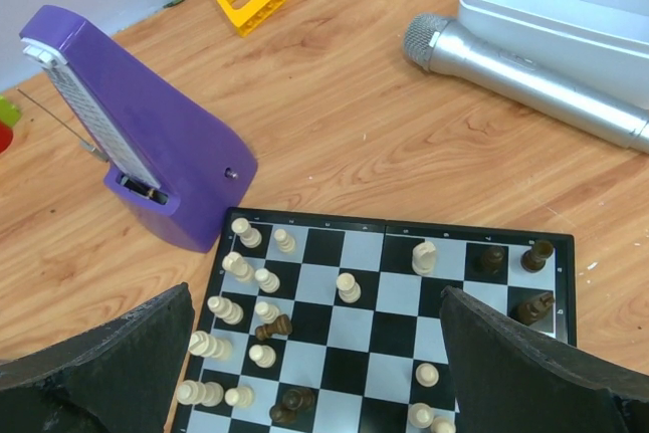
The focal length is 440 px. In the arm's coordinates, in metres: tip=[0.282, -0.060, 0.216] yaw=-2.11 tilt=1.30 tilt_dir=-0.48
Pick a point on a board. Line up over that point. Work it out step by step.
Board: pixel (352, 352)
Spot straight below the gripper: (372, 367)
Offset right in the image ≈ -0.015 m
Offset up in the image ≈ 0.012 m
Image right, in the arm's axes = (cos(yaw), sin(yaw)) = (cos(-2.11), sin(-2.11)) = (-0.513, -0.858)
Image up, in the arm's axes = (-sin(yaw), cos(yaw)) = (0.858, -0.513)
Move = offset right * image right + offset up * image up = -0.015 * (-0.513, -0.858) + 0.012 * (0.858, -0.513) = (0.018, 0.007) m
Goal = tip + move = (0.282, -0.060) + (0.018, 0.007) = (0.300, -0.053) m
Length of the move = sqrt(0.018^2 + 0.007^2) = 0.019 m
Already lined up (within 0.02 m)? 0.019 < 0.02, so yes
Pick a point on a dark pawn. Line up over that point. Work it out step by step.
Dark pawn: pixel (535, 256)
Spot straight below the gripper: (372, 367)
Offset right in the image ≈ 0.121 m
Offset up in the image ≈ 0.071 m
Image right, in the arm's axes = (cos(yaw), sin(yaw)) = (cos(-2.11), sin(-2.11)) = (-0.513, -0.858)
Image up, in the arm's axes = (-sin(yaw), cos(yaw)) = (0.858, -0.513)
Move = offset right * image right + offset up * image up = 0.121 * (-0.513, -0.858) + 0.071 * (0.858, -0.513) = (-0.001, -0.140) m
Goal = tip + move = (0.282, -0.060) + (-0.001, -0.140) = (0.281, -0.200) m
Length of the move = sqrt((-0.001)^2 + (-0.140)^2) = 0.140 m
Already lined up (within 0.02 m)? 0.140 >= 0.02, so no
